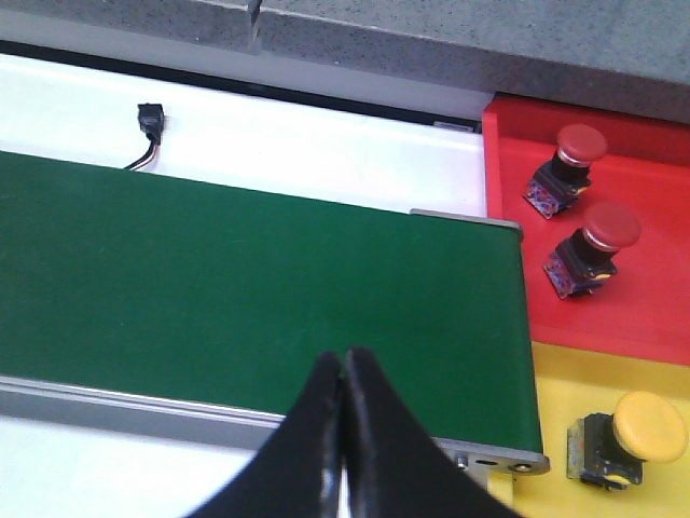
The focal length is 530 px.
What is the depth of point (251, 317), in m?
0.306
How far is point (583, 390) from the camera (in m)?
0.371
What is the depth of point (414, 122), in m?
0.523
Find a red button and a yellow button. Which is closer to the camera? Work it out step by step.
Red button: at (580, 140), depth ≈ 40.9 cm
Yellow button: at (650, 428), depth ≈ 28.0 cm
Compare the depths: 28.0 < 40.9
Answer: yellow button
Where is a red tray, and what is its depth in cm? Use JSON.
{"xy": [636, 317], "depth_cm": 40.9}
